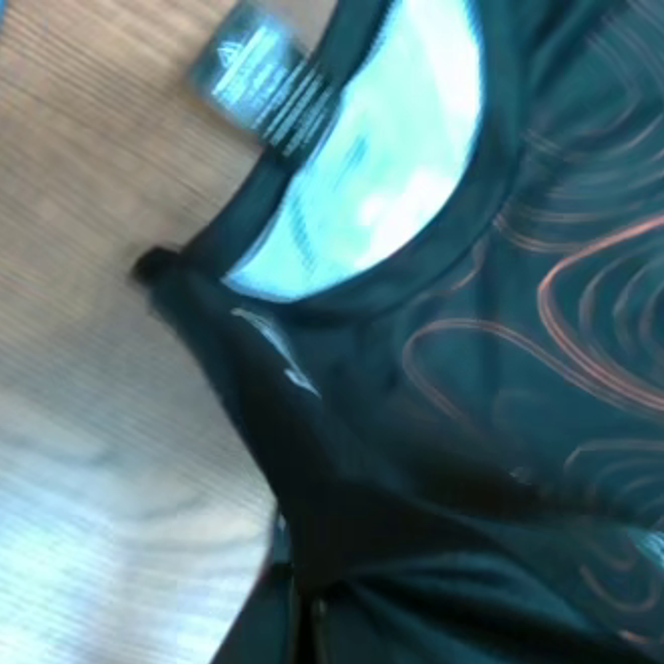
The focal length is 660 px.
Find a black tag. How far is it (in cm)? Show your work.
Pixel: (254, 77)
Edge pixels: (212, 40), (331, 123)
Size in the image = √((331 - 212)² + (123 - 40)²) = 145 px
Physical size ≈ 4.9 cm
Depth = focal length · physical size / size in the image = 660 · 4.9 / 145 = 22.3 cm
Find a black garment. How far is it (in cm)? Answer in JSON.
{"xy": [594, 423], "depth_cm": 26.8}
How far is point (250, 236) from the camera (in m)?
0.236
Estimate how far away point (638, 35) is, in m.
0.237
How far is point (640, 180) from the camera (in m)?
0.248
